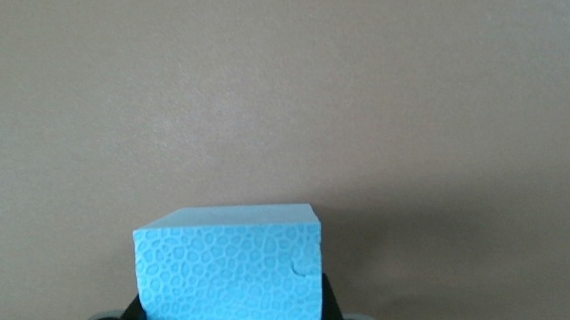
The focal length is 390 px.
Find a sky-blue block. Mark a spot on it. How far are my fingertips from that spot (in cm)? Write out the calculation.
Where the fingertips would meet: pixel (242, 291), depth ≈ 16.4 cm
Sky-blue block: pixel (229, 276), depth ≈ 12.4 cm
Ahead = object depth - fingertip depth = 12.4 - 16.4 = -4.0 cm
Right of the fingertips ≈ -0.2 cm
Down from the fingertips ≈ -1.9 cm
Total distance = sqrt(ahead^2 + right^2 + down^2) = sqrt((-4.0)^2 + (-0.2)^2 + (-1.9)^2) = 4.4 cm
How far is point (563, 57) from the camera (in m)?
0.176
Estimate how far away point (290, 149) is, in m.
0.183
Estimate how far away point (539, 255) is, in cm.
17.3
